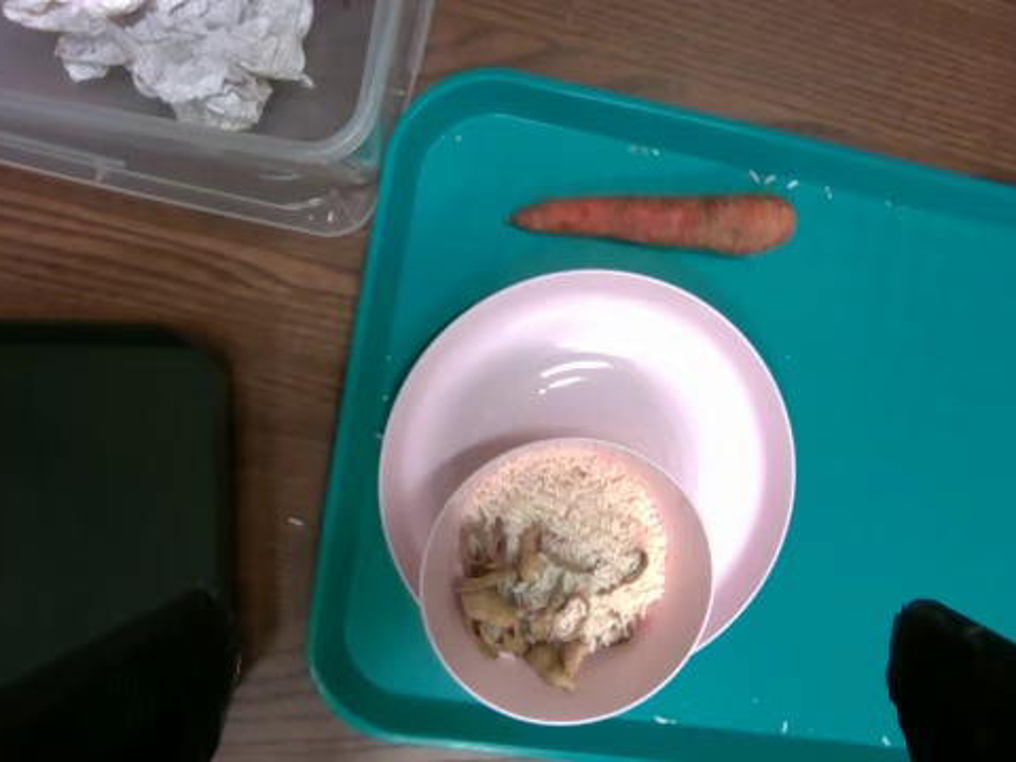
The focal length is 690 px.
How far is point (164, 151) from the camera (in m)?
0.28
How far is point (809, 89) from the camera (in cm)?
32.8
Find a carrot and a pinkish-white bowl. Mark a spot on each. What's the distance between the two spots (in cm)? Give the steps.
Carrot: pixel (744, 223), depth ≈ 29.7 cm
Pinkish-white bowl: pixel (627, 674), depth ≈ 30.2 cm
Gap in the image plane ≈ 20.3 cm
Depth gap = 30.2 − 29.7 = 0.5 cm
Distance = √(gap in the image plane² + depth gap²) = √(20.3² + 0.5²) = 20.3 cm
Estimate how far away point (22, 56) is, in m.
0.28
